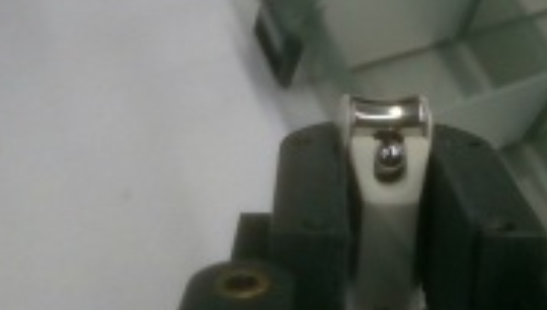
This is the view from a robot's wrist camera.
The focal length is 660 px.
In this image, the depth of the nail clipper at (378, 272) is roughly 9 cm.
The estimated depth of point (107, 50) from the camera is 24 cm.
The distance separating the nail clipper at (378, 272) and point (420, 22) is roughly 16 cm.
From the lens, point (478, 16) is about 23 cm away.
